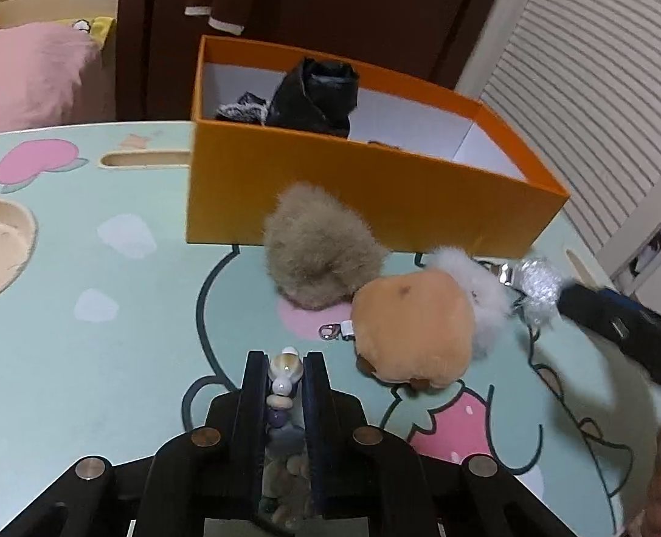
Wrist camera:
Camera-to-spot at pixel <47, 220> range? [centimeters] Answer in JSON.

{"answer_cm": 15.3}

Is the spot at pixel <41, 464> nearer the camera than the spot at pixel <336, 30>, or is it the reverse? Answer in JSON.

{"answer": "spot at pixel <41, 464>"}

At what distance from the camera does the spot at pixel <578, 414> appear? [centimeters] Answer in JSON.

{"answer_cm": 18.5}

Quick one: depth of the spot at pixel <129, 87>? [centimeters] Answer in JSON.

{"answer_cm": 66.5}

